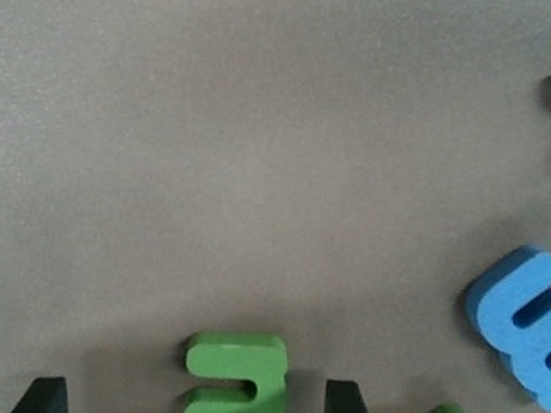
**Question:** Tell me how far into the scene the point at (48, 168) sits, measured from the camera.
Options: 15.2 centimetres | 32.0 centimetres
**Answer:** 15.2 centimetres

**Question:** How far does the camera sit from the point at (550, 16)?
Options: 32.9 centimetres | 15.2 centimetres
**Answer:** 15.2 centimetres

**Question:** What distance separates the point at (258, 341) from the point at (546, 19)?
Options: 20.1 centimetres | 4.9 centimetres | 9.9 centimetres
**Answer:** 9.9 centimetres

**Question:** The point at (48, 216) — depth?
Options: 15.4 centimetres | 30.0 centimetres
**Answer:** 15.4 centimetres

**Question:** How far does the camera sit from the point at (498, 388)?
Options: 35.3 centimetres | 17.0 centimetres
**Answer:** 17.0 centimetres

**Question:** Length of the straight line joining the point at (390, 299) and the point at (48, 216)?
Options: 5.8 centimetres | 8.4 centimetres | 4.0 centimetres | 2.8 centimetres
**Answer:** 8.4 centimetres

